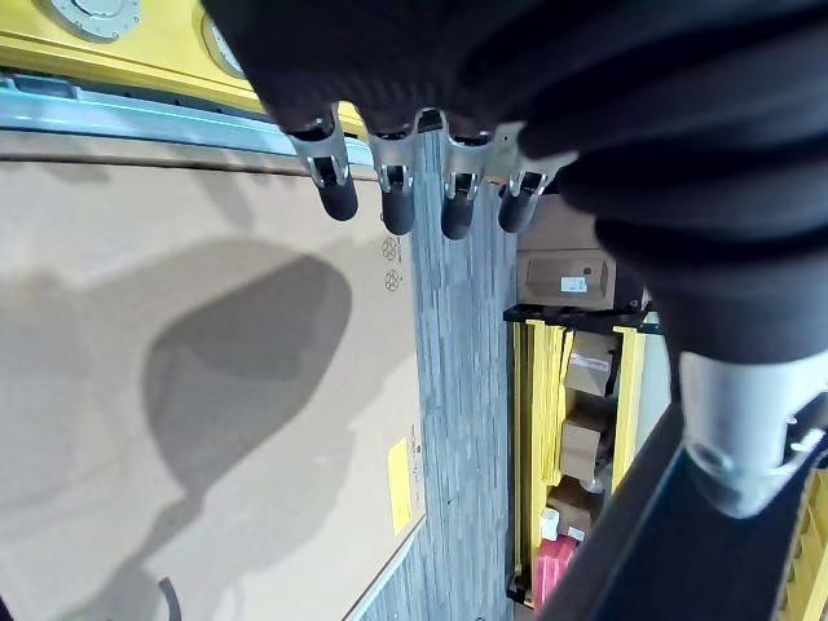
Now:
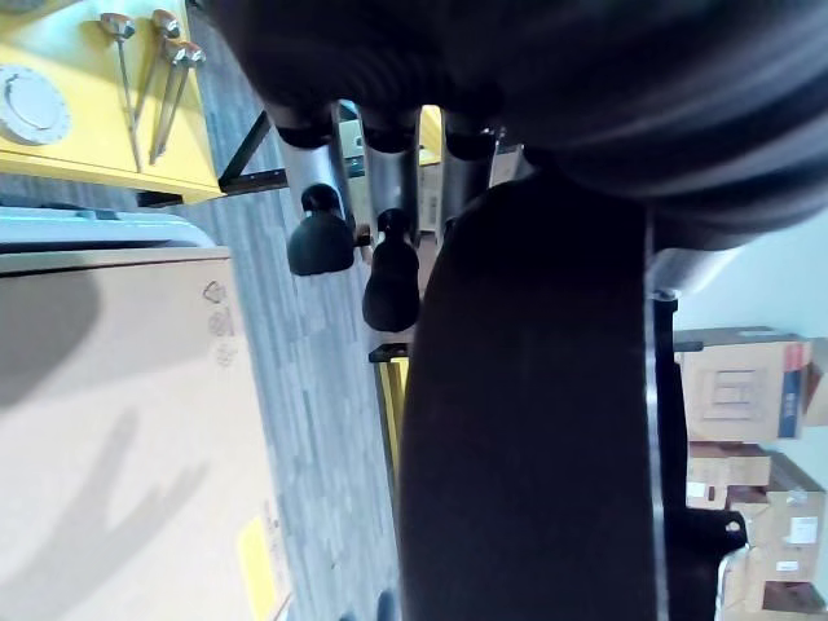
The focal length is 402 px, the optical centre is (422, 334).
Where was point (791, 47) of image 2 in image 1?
moved
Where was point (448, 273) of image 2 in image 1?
moved
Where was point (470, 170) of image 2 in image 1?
on the gripper
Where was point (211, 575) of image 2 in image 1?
[365, 478]
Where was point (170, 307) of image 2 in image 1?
[353, 225]
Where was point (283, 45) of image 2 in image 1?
on the gripper
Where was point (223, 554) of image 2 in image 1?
[375, 463]
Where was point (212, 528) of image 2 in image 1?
[369, 437]
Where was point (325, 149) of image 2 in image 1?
on the gripper
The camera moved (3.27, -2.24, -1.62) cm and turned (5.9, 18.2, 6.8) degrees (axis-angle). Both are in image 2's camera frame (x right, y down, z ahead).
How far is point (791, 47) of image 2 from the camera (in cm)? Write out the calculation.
In image 1: it moved, so can't triangulate
Depth ≈ 3.6 cm
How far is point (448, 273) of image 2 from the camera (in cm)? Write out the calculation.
In image 1: it moved, so can't triangulate
Depth ≈ 8.2 cm
